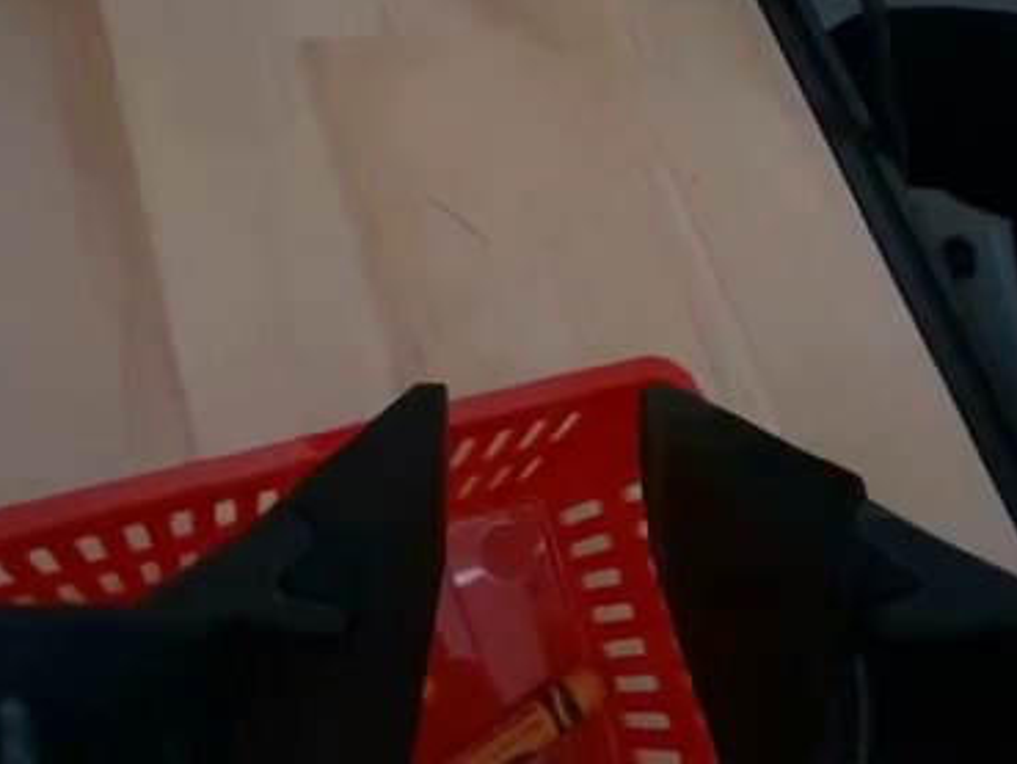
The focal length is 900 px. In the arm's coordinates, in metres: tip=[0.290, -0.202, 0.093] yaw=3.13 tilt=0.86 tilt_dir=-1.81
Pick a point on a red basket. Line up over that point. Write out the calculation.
Red basket: pixel (555, 608)
Going straight down, the gripper lands at: (409, 567)
Gap right in the image ~ 0.032 m
Gap up in the image ~ -0.008 m
Image right, in the arm's axes = (cos(yaw), sin(yaw)) = (cos(3.13), sin(3.13)) = (-1.000, 0.012)
Image up, in the arm's axes = (-sin(yaw), cos(yaw)) = (-0.012, -1.000)
Move = gap right * image right + gap up * image up = 0.032 * (-1.000, 0.012) + (-0.008) * (-0.012, -1.000) = (-0.032, 0.008) m
Goal = tip + move = (0.290, -0.202) + (-0.032, 0.008) = (0.258, -0.194) m
Length of the move = sqrt((-0.032)**2 + 0.008**2) = 0.033 m
Already lined up (within 0.02 m)? 0.033 >= 0.02, so no
